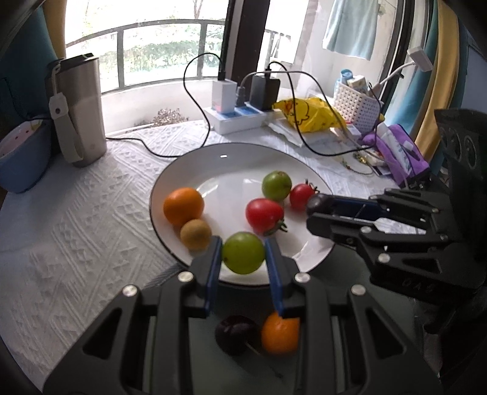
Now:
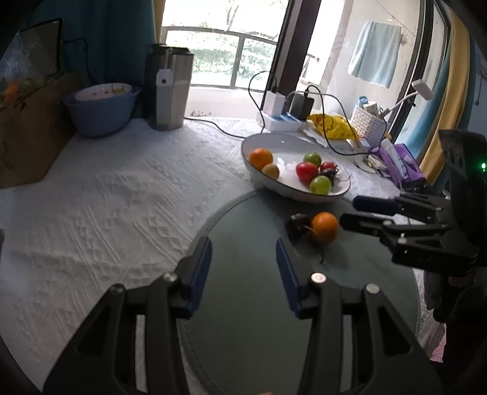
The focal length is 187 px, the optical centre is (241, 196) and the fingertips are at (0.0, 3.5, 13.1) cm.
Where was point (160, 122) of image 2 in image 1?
[70, 161]
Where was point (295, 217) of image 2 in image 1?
[230, 330]
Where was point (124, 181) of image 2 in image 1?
[36, 263]
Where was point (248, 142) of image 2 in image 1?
[172, 170]
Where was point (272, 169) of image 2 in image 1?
[194, 232]
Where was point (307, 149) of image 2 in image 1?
[270, 160]
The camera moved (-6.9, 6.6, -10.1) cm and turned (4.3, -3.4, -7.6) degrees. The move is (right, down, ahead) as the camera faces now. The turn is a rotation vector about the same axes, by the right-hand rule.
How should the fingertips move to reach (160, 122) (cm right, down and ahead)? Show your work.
In image 1: (70, 161)
Lens distortion: too large to triangulate
Depth ≈ 28.8 cm
Right of the camera ≈ -14.4 cm
Down from the camera ≈ -13.0 cm
Offset = (right, down, depth) - fingertips = (-14.4, -13.0, 28.8) - (0.0, 3.5, 13.1) = (-14.4, -16.5, 15.7) cm
Between the fingers? no
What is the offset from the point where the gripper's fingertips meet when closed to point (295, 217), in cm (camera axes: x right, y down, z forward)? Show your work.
In image 1: (230, 330)
Lens distortion: too large to triangulate
Depth ≈ 18.2 cm
Right of the camera ≈ 5.4 cm
Down from the camera ≈ 2.2 cm
Offset = (right, down, depth) - fingertips = (5.4, 2.2, 18.2) - (0.0, 3.5, 13.1) = (5.4, -1.3, 5.1) cm
Between the fingers? no
